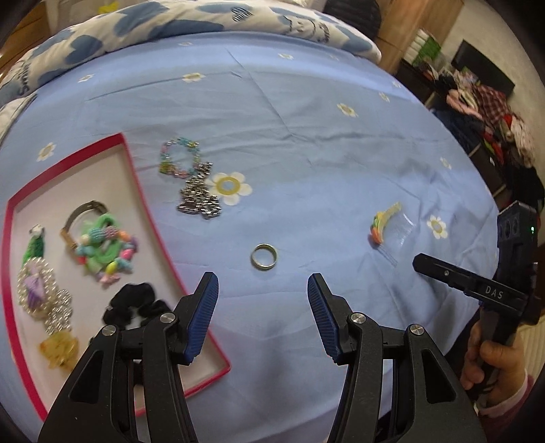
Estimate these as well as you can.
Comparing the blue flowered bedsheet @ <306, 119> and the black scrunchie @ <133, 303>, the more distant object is the blue flowered bedsheet.
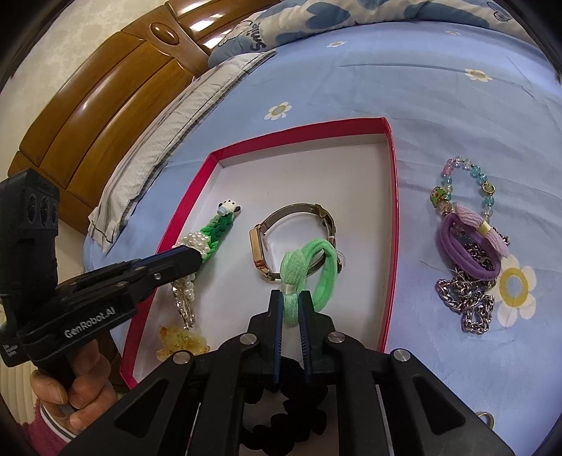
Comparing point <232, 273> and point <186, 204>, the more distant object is point <186, 204>.
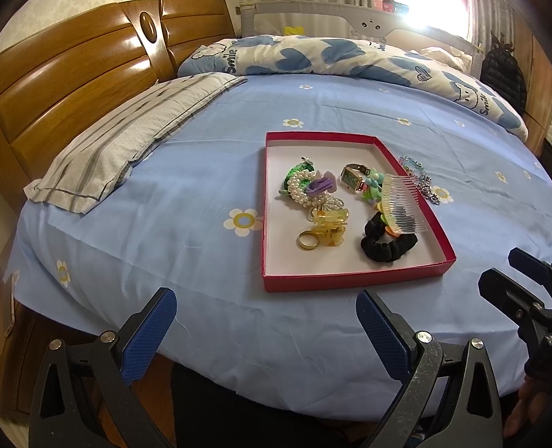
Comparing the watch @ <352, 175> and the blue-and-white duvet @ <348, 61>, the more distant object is the blue-and-white duvet.
